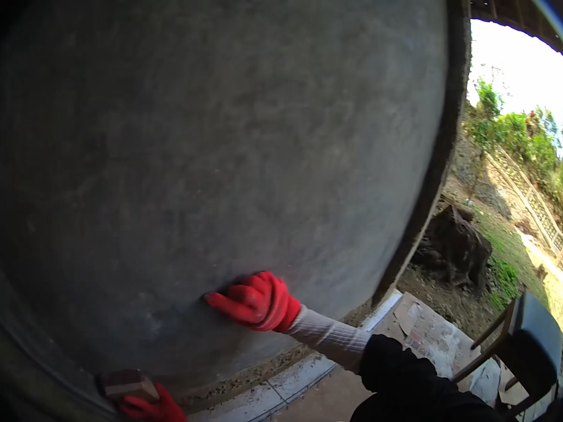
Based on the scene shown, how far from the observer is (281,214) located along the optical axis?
280 millimetres

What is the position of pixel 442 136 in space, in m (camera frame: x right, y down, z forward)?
(0.563, -0.268, 0.567)

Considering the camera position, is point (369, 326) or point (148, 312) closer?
point (148, 312)

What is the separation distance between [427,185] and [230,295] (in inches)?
28.03

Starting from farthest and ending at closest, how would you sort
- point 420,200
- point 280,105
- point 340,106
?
point 420,200 → point 340,106 → point 280,105

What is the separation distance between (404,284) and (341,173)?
112.4cm

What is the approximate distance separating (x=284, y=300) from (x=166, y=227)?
0.208 m

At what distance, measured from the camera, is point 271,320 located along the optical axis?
282mm

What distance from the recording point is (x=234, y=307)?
0.254 m

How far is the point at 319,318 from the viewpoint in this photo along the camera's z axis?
0.319 metres

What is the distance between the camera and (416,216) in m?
0.675

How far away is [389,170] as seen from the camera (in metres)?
0.404

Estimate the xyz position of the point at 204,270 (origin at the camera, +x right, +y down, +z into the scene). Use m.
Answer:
(-0.094, 0.072, 0.245)

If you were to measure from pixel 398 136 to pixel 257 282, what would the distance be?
37.8 cm

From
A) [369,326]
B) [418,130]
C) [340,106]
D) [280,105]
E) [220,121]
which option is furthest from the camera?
[369,326]

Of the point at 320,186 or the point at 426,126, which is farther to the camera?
the point at 426,126

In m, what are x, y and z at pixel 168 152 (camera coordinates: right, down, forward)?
(-0.096, -0.050, 0.161)

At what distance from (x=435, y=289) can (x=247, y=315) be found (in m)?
1.356

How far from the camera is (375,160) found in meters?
0.358

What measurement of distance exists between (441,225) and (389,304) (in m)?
0.799

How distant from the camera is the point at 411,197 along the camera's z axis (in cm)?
56.0

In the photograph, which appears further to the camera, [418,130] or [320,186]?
[418,130]

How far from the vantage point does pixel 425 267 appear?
3.867ft
